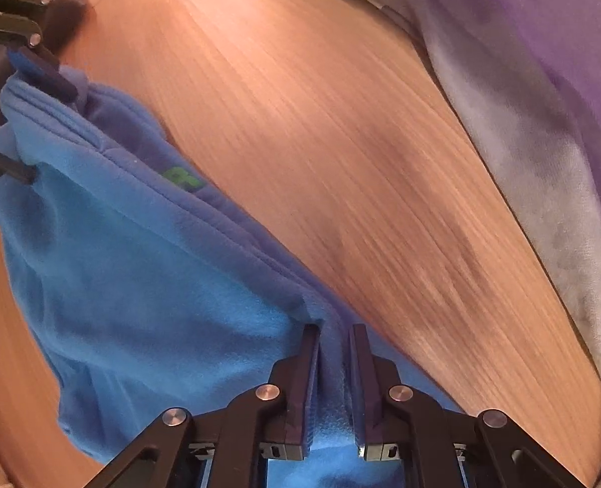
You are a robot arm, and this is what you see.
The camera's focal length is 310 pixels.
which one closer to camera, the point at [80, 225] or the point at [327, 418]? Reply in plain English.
The nearer one is the point at [327, 418].
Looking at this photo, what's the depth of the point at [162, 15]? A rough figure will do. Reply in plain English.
The point at [162, 15] sits about 8 inches away.
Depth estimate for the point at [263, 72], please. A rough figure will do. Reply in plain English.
The camera is 7 inches from the point at [263, 72].
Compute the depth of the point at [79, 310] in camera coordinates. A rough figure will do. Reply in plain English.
Maybe 6 inches.
